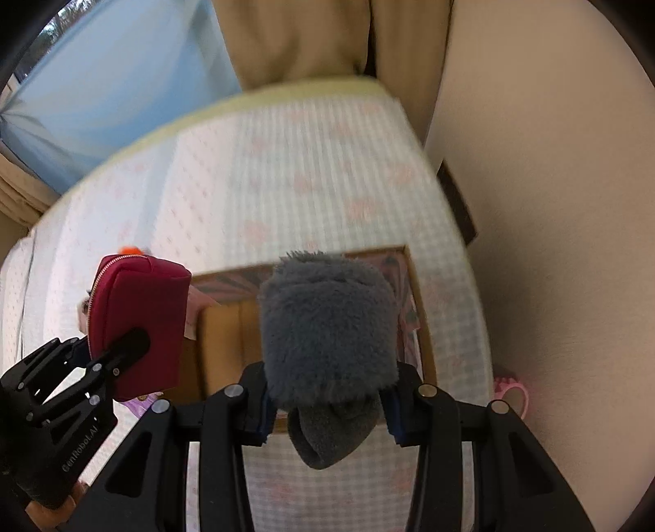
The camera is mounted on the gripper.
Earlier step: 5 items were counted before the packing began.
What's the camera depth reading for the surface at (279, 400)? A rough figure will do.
About 0.08m from the camera.
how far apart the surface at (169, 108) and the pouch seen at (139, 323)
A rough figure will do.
Just about 0.95m.
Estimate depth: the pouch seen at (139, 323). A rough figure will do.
That's 0.13m.
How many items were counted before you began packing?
5 items were counted before the packing began.
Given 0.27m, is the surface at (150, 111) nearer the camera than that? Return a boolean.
False
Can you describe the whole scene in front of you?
A fuzzy grey item is between the jaws of a black gripper, above an open box on a pale patterned cloth. To the left, a second black gripper is at a red zippered pouch. Tan and light blue fabric hangs at the back, and a plain beige surface is on the right.
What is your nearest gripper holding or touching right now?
A fuzzy grey item is between the jaws of the gripper.
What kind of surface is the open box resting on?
A pale, patterned cloth
